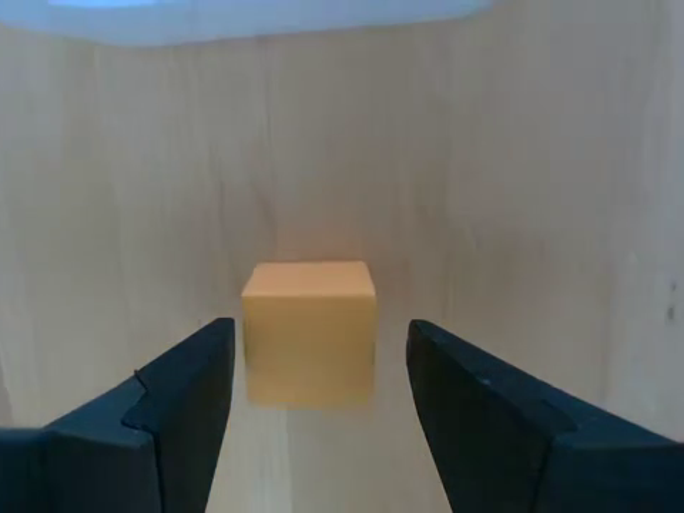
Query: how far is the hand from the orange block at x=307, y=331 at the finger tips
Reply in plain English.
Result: The orange block at x=307, y=331 lies roughly 0.8 centimeters from the fingertips.
